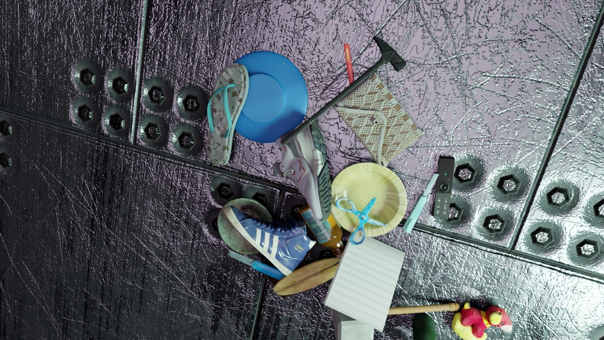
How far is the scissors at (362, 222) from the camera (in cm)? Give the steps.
Opposite edges: (342, 197), (360, 244)
Physical size parallel to the image plane ≈ 12.1 cm
Apparent size = √((360 − 342)² + (244 − 197)²) = 50 px
Focal length ≈ 430 px
Distance from the camera = focal length × physical size ÷ apparent size = 430 × 12.1 ÷ 50 = 104.1 cm
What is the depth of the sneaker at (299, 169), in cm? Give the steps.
Opposite edges: (307, 125), (324, 220)
Physical size parallel to the image plane ≈ 22.9 cm
Apparent size = √((324 − 307)² + (220 − 125)²) = 97 px
Distance from the camera = focal length × physical size ÷ apparent size = 430 × 22.9 ÷ 97 = 101.5 cm
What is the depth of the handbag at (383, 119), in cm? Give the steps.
Opposite edges: (354, 89), (402, 150)
Physical size parallel to the image plane ≈ 17.5 cm
Apparent size = √((402 − 354)² + (150 − 89)²) = 78 px
Distance from the camera = focal length × physical size ÷ apparent size = 430 × 17.5 ÷ 78 = 96.5 cm
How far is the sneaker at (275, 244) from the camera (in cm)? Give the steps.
Opposite edges: (224, 206), (294, 269)
Physical size parallel to the image plane ≈ 22.9 cm
Apparent size = √((294 − 224)² + (269 − 206)²) = 94 px
Distance from the camera = focal length × physical size ÷ apparent size = 430 × 22.9 ÷ 94 = 104.8 cm
